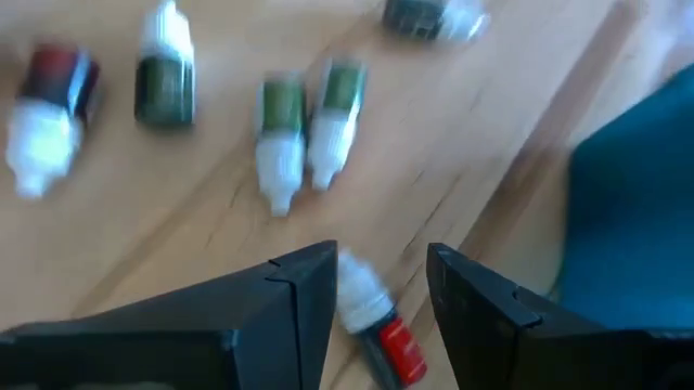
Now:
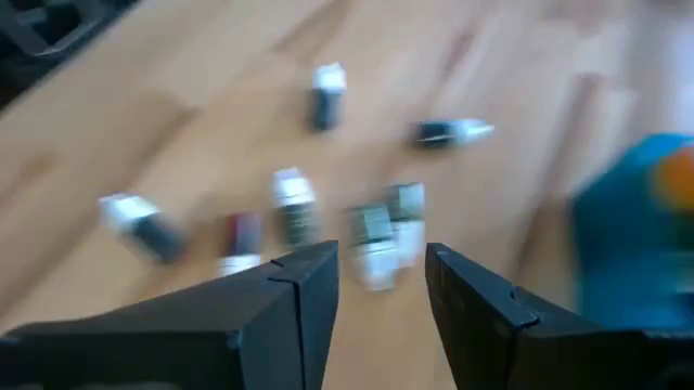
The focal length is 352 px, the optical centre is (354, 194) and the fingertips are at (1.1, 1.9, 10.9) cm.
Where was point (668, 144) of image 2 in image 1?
out of view
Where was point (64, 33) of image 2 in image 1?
out of view
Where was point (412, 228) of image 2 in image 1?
[353, 125]
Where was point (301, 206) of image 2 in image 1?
[180, 57]
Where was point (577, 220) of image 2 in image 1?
[575, 174]
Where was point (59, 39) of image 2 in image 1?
out of view
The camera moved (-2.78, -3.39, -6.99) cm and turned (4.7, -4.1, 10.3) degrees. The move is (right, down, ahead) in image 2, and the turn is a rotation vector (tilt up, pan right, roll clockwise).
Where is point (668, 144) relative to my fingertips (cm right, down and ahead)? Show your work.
Match in image 1: out of view, so can't triangulate
Estimated depth ~ 18.0 cm
Right of the camera ~ 16.3 cm
Down from the camera ~ -2.6 cm
Offset = (right, down, depth) - fingertips = (16.3, -2.6, 18.0) - (1.1, 1.9, 10.9) = (15.2, -4.5, 7.1) cm
Between the fingers? no
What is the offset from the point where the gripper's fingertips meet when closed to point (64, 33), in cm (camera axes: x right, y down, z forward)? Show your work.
Match in image 1: out of view, so can't triangulate
Estimated depth ~ 22.1 cm
Right of the camera ~ -18.5 cm
Down from the camera ~ -10.3 cm
Offset = (right, down, depth) - fingertips = (-18.5, -10.3, 22.1) - (1.1, 1.9, 10.9) = (-19.6, -12.2, 11.2) cm
Between the fingers? no
